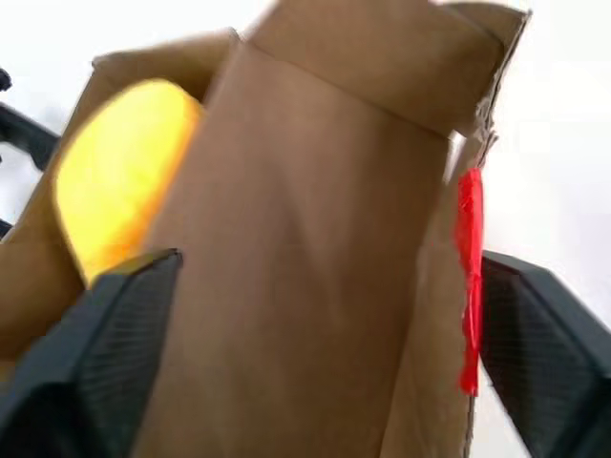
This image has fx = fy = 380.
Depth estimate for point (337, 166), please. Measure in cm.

14.9 cm

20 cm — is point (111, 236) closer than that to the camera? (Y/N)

Y

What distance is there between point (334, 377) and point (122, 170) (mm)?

101 mm

